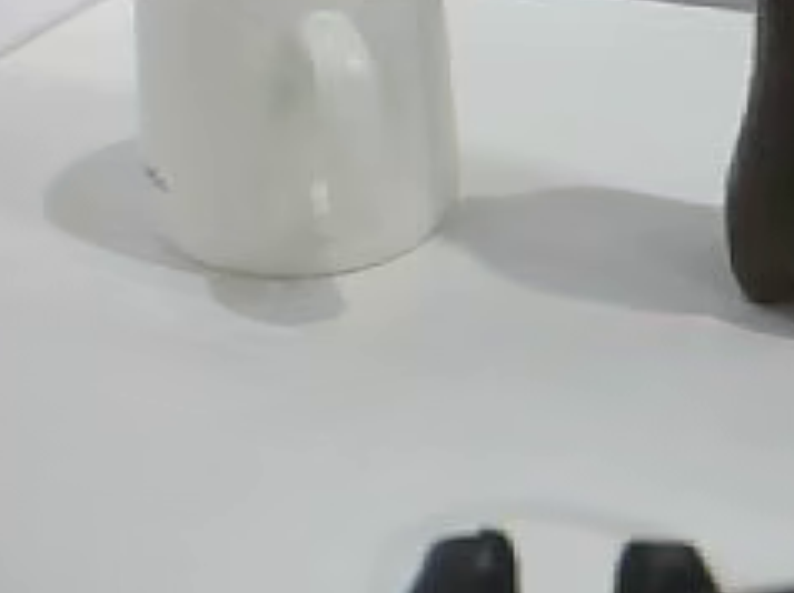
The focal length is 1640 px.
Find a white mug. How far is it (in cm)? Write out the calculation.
Pixel: (298, 114)
Opposite edges: (142, 86), (448, 72)
Apparent size = sqrt((448 - 142)**2 + (86 - 72)**2) = 306 px
True size ~ 8.3 cm
Distance = focal length * true size / apparent size = 1640 * 8.3 / 306 = 44.5 cm
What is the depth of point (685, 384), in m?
0.405
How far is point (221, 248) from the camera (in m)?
0.448
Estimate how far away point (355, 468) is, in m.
0.374
